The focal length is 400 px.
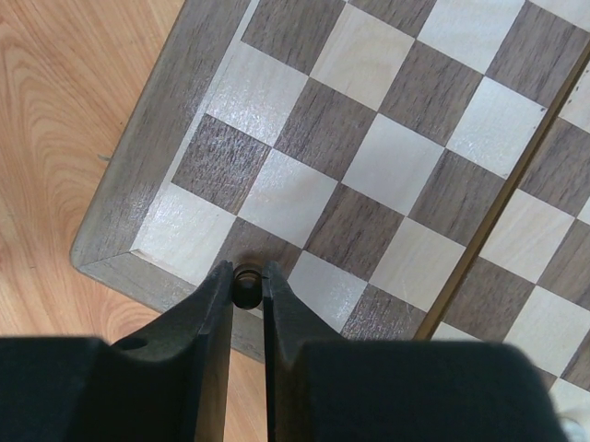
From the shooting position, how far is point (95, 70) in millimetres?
171

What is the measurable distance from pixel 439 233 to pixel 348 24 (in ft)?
0.292

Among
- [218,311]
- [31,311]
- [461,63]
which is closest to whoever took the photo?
[218,311]

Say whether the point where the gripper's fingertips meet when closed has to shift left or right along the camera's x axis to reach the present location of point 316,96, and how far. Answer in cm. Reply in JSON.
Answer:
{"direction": "right", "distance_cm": 2.6}

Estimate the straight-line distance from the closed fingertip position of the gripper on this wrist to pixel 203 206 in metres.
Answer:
0.033

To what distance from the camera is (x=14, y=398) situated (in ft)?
0.095

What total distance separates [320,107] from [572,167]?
10.2cm

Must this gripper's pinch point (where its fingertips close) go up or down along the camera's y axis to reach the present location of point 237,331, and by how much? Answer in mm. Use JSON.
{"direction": "down", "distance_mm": 28}

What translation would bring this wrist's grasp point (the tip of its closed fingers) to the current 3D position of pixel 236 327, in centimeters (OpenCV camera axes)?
(-0.7, 2.6, 1.7)

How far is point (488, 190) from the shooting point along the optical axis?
6.40 inches

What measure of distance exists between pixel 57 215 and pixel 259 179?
3.99 inches

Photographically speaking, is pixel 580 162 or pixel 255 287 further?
pixel 580 162

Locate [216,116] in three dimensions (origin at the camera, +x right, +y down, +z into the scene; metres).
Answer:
(-0.031, -0.041, 0.154)

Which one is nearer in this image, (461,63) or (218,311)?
(218,311)

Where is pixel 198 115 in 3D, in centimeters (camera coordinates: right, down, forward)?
(-3.8, -4.1, 15.3)

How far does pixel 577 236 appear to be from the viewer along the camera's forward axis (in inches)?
6.61

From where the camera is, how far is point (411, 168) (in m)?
0.160

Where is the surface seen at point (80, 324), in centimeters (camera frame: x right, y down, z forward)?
(-10.5, 5.1, 18.6)

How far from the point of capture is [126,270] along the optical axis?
6.27 inches

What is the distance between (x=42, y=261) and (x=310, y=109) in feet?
0.472

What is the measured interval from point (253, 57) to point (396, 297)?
11.2 cm

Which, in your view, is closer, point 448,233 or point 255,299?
point 255,299

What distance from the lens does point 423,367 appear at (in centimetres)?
3.3

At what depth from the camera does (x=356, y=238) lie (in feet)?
0.533

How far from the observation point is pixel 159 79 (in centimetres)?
15.0

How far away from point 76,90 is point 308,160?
111 mm

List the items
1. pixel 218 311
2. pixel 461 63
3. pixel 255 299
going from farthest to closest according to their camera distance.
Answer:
pixel 461 63
pixel 255 299
pixel 218 311
